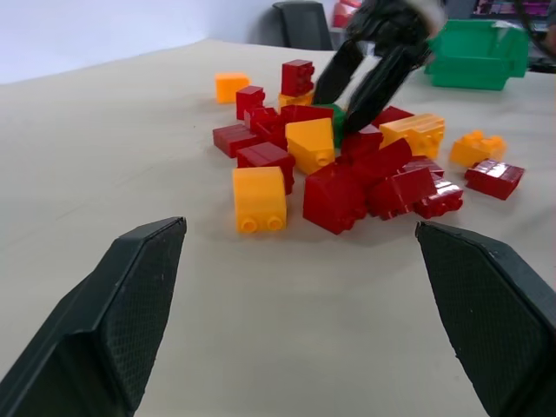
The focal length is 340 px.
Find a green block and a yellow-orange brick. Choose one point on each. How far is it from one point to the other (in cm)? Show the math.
Green block: pixel (339, 119), depth ≈ 29.6 cm
Yellow-orange brick: pixel (423, 130), depth ≈ 29.3 cm
Difference in the image plane ≈ 7.3 cm
Depth difference = 29.6 - 29.3 = 0.3 cm
Straight-line distance = √(difference in the image plane² + depth difference²) = √(7.3² + 0.3²) = 7.3 cm
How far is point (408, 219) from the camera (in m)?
0.244
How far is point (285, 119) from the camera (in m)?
0.325
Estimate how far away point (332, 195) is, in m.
0.224
